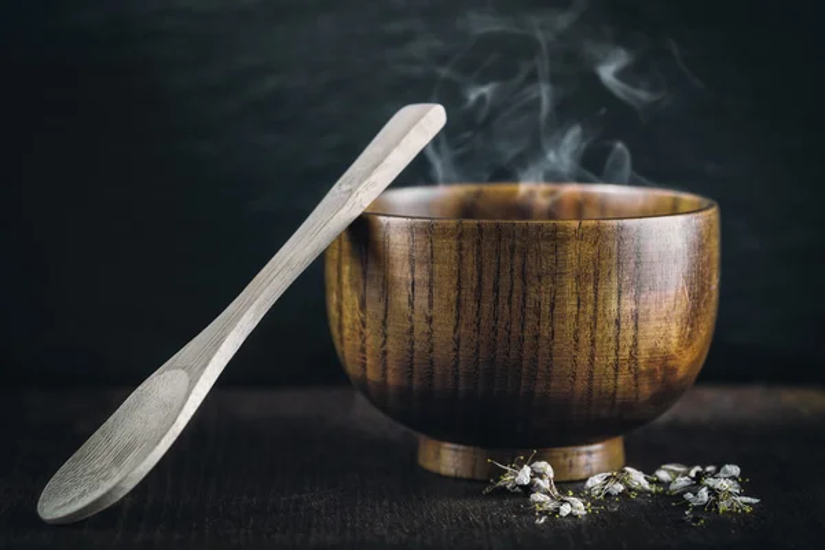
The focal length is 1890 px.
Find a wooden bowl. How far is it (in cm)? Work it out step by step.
Pixel: (524, 316)
Opposite edges: (332, 327), (717, 303)
Apparent span = sqrt((717 - 332)^2 + (327 - 303)^2) = 386 px
True span: about 11.4 cm
Distance = focal length * true span / apparent span = 1890 * 11.4 / 386 = 55.8 cm
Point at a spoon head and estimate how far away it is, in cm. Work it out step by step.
Pixel: (118, 451)
Opposite edges: (48, 521), (189, 377)
Apparent span = sqrt((189 - 48)^2 + (521 - 377)^2) = 202 px
True span: about 5.7 cm
Distance = focal length * true span / apparent span = 1890 * 5.7 / 202 = 53.3 cm
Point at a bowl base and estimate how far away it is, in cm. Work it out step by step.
Pixel: (484, 469)
Opposite edges: (418, 458), (622, 458)
Apparent span = 622 - 418 = 204 px
True span: about 6.3 cm
Distance = focal length * true span / apparent span = 1890 * 6.3 / 204 = 58.4 cm
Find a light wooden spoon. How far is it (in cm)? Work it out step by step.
Pixel: (223, 336)
Opposite edges: (54, 521), (437, 105)
Apparent span = sqrt((437 - 54)^2 + (521 - 105)^2) = 565 px
True span: about 16.4 cm
Distance = focal length * true span / apparent span = 1890 * 16.4 / 565 = 54.9 cm
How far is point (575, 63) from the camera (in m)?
0.705
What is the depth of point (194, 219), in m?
0.712
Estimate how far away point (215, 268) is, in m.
0.717
